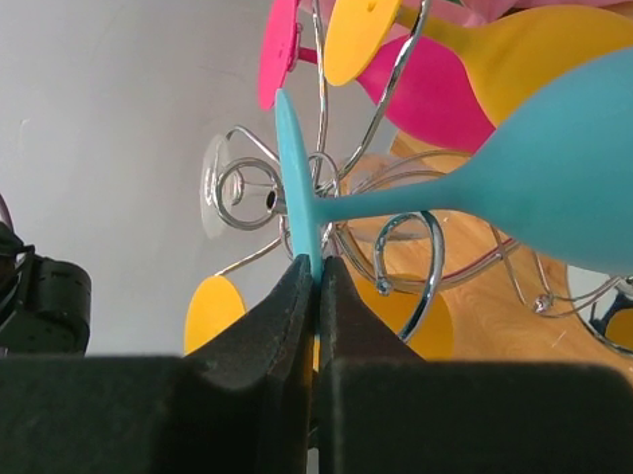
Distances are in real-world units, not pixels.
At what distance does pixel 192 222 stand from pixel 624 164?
0.741 m

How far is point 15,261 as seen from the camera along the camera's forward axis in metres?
0.428

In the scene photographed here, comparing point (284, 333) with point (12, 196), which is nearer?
point (284, 333)

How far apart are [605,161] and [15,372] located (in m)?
0.121

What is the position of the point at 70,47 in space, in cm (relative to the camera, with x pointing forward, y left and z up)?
(62.4, 29.5, 22.8)

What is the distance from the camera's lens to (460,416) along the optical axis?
3.2cm

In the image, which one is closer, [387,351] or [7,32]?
[387,351]

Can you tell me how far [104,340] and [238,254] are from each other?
254 mm

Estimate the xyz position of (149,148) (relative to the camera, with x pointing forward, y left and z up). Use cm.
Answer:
(72.4, 22.9, 12.3)

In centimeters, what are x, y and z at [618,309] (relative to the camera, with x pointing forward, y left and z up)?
(41.7, -24.7, -5.9)

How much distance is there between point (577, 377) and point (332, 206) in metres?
0.107

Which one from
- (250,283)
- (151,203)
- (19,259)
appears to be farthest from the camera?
(250,283)

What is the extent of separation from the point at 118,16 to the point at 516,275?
548 millimetres

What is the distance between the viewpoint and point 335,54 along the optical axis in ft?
0.744

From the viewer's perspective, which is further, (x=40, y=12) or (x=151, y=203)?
(x=151, y=203)

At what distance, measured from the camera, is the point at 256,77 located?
720 mm

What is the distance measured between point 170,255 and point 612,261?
76.0 centimetres

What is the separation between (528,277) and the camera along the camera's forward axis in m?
0.523

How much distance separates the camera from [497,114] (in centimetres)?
23.9

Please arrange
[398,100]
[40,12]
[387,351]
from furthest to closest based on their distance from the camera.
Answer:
[40,12] → [398,100] → [387,351]

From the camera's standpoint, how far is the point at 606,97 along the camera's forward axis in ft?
0.386

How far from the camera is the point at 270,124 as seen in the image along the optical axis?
766mm

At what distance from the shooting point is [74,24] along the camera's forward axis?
2.009ft
